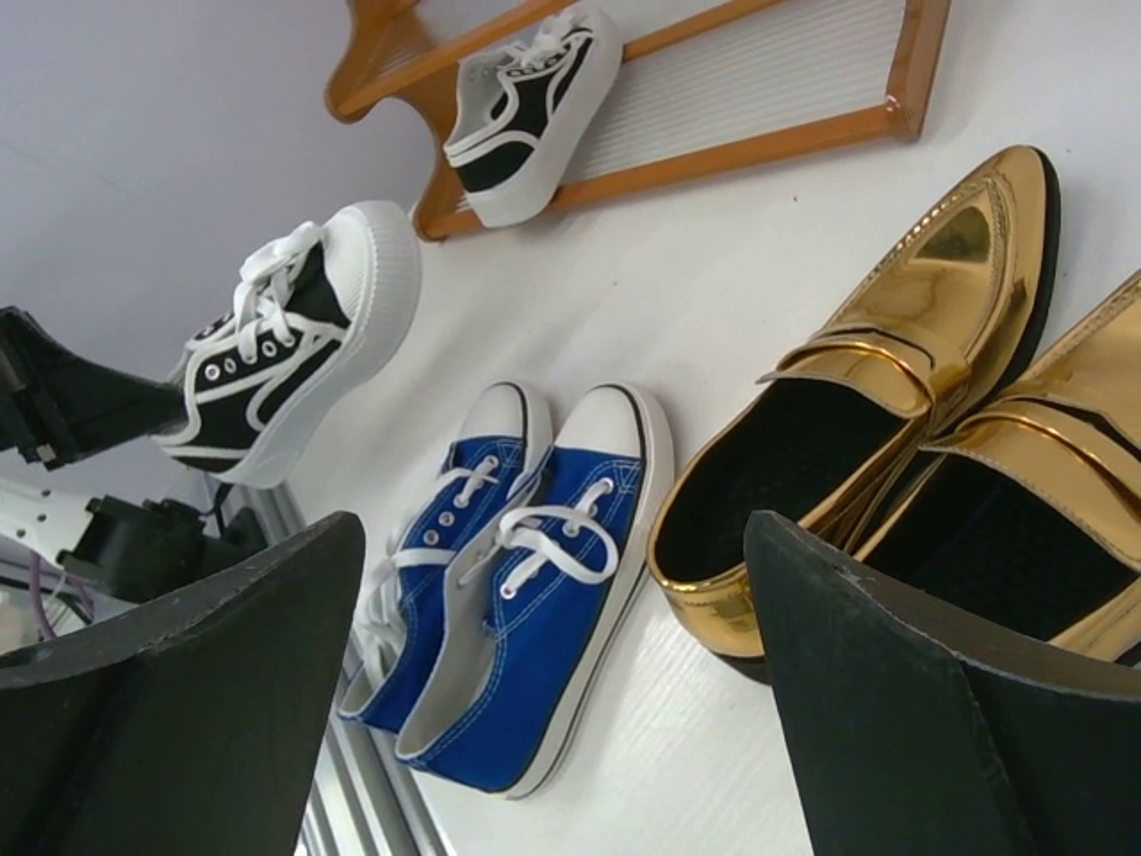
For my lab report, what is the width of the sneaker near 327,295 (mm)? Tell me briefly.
Width-wise, the sneaker near 327,295 comes in at 86 millimetres.
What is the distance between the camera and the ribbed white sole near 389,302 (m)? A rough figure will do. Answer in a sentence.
The estimated depth of the ribbed white sole near 389,302 from the camera is 0.40 metres.
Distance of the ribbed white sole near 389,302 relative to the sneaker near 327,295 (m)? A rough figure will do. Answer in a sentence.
The real-world distance between the sneaker near 327,295 and the ribbed white sole near 389,302 is approximately 0.04 metres.
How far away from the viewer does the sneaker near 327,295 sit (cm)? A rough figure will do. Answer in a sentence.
The sneaker near 327,295 appears at a camera distance of 40 centimetres.
